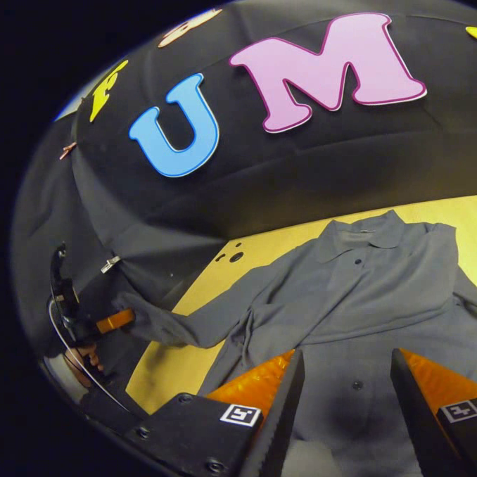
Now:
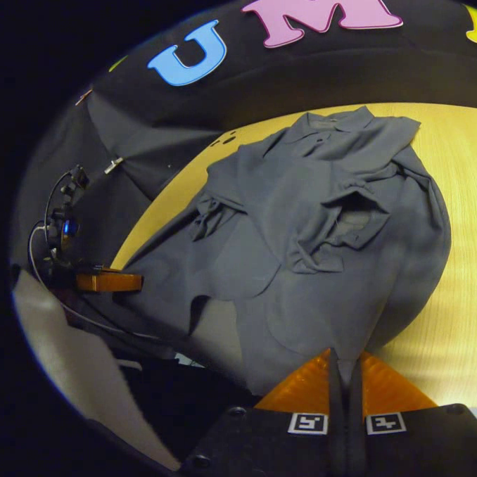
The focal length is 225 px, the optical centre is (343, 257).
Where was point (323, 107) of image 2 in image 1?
[345, 214]
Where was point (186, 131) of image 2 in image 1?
[186, 236]
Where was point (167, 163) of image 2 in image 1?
[169, 272]
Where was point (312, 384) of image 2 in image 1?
on the gripper
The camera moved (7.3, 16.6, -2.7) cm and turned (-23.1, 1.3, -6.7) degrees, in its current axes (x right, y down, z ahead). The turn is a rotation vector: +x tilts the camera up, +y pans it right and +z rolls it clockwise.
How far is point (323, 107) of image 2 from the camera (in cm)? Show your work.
Same point in image 1: (345, 214)
Lens distortion: too large to triangulate
Depth ≈ 58.5 cm
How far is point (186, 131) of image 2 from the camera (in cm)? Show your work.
Same point in image 1: (186, 236)
Lens distortion: too large to triangulate
Depth ≈ 61.2 cm
